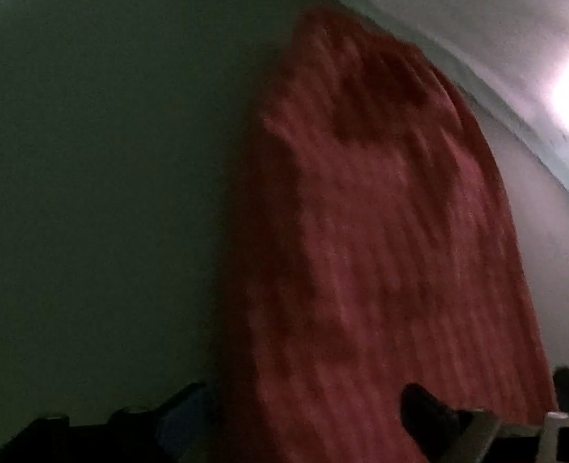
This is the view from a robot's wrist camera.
The distance from the camera to the surface at column 241, row 188 is 21.4cm.
The distance from the camera to the surface at column 561, row 115 is 42.4cm.
The distance from the camera to the surface at column 434, row 121 is 28.5cm.
The distance from the camera to the surface at column 399, row 351 is 19.9cm.
